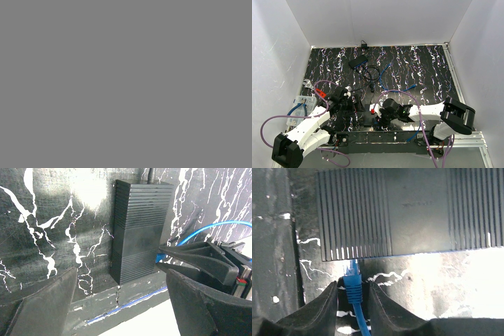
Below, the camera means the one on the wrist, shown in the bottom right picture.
If I'm looking through this camera, how far away is the switch located at (426, 208)? Tell me briefly.
Answer:
Seen from the camera, the switch located at (426, 208) lies at a depth of 12.3 cm.
How far away from the fingertips is the blue plug located at (353, 279)? Tell me briefly.
Answer:
Straight-line range from the fingertips to the blue plug located at (353, 279): 1.0 cm.
On which side, left or right, of the fingers is the switch located at (426, 208)? Tell me briefly.
Answer:
To center on the switch located at (426, 208), the arm must translate right.
